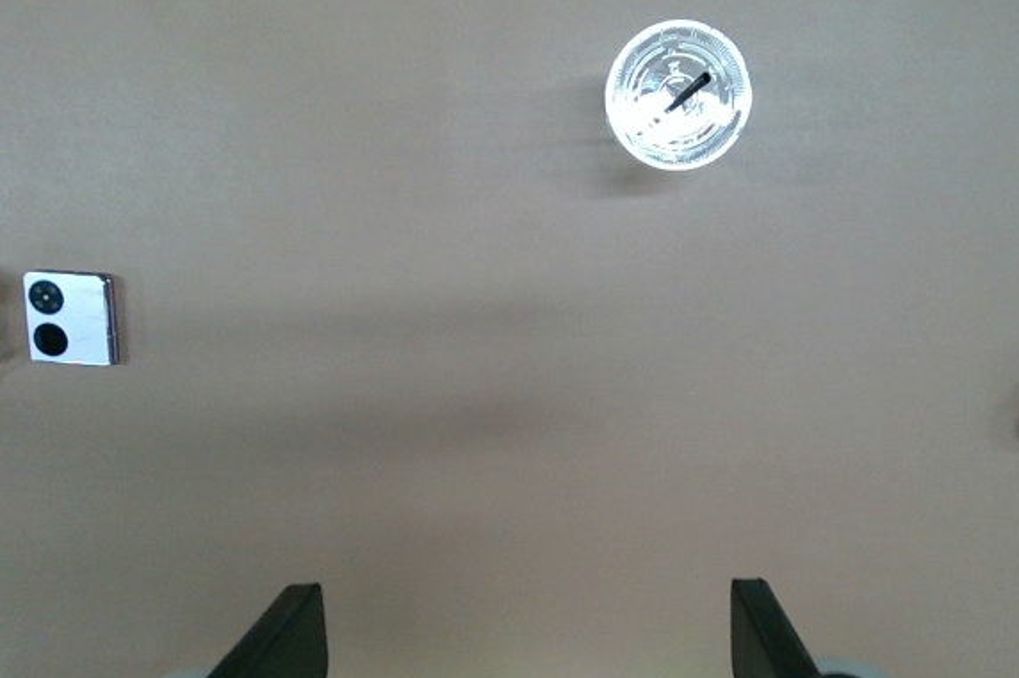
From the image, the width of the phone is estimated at 0.080 m.
